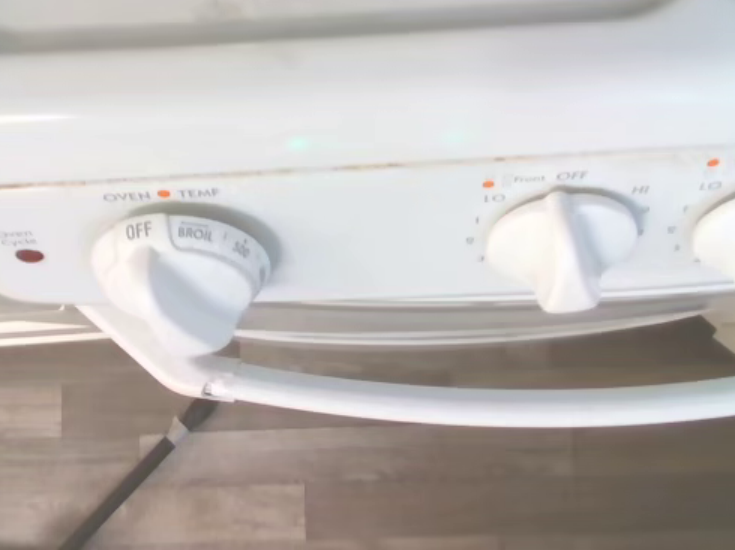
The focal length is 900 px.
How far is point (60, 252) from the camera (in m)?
0.315
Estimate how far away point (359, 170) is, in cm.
28.4
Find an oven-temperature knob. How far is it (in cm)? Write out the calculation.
Pixel: (182, 266)
Opposite edges: (108, 230), (244, 314)
Span in pixels = √((244 − 108)² + (314 − 230)²) = 160 px
Actual span ≈ 5.5 cm
Depth = focal length × actual span ÷ span in pixels = 900 × 5.5 ÷ 160 = 30.9 cm
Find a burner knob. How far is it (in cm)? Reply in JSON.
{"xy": [564, 252], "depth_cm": 28.7}
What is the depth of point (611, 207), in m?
0.294
